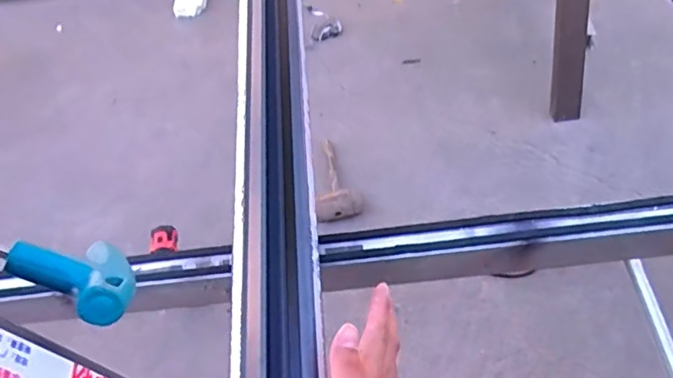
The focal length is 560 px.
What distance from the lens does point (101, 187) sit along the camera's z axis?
193.6 centimetres

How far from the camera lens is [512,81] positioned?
196.9cm

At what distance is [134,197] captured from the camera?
189.9 cm

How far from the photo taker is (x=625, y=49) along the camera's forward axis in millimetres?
2040

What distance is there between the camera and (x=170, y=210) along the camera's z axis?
1.884 m

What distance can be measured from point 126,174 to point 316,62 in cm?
81.2

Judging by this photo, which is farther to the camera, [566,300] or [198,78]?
[198,78]

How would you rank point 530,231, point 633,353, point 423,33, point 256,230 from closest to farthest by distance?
point 256,230 < point 530,231 < point 633,353 < point 423,33

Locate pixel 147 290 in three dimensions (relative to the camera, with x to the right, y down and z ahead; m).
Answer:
(-0.239, 0.129, 0.702)

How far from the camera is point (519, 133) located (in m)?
1.807

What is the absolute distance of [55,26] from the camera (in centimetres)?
254.2

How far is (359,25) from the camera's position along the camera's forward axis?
2.277 meters

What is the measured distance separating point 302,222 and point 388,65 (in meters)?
1.655

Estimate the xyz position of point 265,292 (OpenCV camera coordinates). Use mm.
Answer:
(-68, 98, 530)

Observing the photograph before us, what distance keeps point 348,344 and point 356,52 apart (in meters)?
1.886

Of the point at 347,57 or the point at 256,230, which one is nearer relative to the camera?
the point at 256,230

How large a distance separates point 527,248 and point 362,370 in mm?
363

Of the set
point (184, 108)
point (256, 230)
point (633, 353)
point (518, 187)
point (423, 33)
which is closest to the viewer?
point (256, 230)

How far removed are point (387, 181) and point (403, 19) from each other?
0.891 metres

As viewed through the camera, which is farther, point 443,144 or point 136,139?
point 136,139

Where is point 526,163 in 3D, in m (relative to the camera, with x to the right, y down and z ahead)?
(0.587, -0.079, 1.716)

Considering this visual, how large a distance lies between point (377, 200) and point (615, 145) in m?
0.810

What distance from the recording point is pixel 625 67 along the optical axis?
2018 mm
